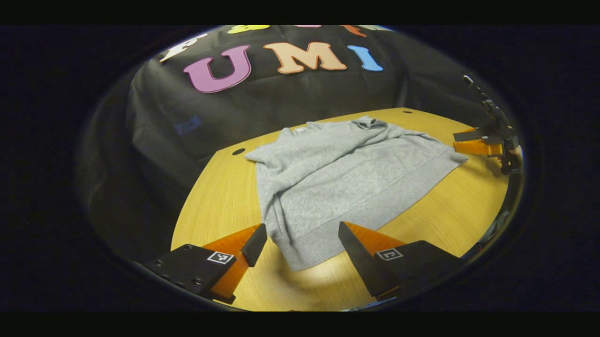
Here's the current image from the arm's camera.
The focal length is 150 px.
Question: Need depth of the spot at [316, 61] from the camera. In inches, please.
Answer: I'd estimate 19.4 in.

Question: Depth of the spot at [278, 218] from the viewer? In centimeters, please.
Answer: Roughly 20.3 cm from the viewpoint.

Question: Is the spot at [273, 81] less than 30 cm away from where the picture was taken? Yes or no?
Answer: No.

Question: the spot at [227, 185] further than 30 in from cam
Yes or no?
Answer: No.

